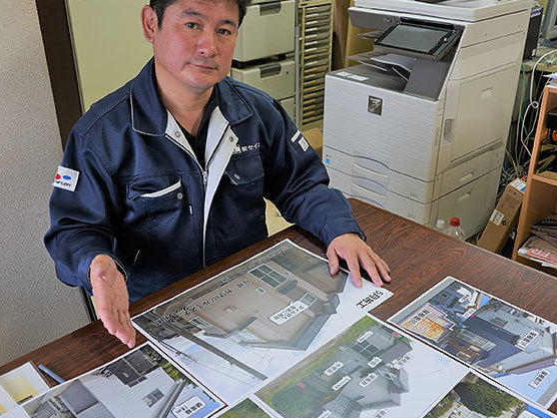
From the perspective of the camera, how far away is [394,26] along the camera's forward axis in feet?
7.54

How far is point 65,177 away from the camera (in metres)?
1.16

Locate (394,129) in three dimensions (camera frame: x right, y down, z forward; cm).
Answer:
(49, -34, 233)

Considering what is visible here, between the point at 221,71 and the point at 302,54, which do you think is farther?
the point at 302,54

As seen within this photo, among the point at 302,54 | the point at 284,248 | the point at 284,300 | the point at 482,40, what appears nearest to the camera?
the point at 284,300

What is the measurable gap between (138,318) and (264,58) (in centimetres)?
261

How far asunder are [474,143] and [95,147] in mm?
1783

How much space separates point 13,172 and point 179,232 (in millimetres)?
522

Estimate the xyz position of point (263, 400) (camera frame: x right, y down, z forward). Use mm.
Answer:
(-22, 289, 823)

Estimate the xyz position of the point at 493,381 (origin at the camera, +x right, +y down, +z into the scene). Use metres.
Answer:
(0.34, 0.27, 0.86)

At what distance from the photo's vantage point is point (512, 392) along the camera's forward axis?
84 centimetres

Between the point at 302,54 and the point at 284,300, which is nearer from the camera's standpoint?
the point at 284,300

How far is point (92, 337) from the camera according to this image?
0.96 metres

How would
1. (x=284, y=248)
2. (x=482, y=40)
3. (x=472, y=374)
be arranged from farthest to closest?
(x=482, y=40) → (x=284, y=248) → (x=472, y=374)

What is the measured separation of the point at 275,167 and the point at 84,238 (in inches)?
20.9

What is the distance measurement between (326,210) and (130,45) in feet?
3.14

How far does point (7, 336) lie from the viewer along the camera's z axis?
5.11ft

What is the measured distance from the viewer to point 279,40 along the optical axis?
10.7 ft

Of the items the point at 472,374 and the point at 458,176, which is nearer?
the point at 472,374

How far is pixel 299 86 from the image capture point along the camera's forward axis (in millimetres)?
3534

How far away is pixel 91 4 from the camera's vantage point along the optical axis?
167 centimetres

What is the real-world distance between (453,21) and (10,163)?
65.9 inches

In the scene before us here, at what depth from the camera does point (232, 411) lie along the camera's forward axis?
0.80 m
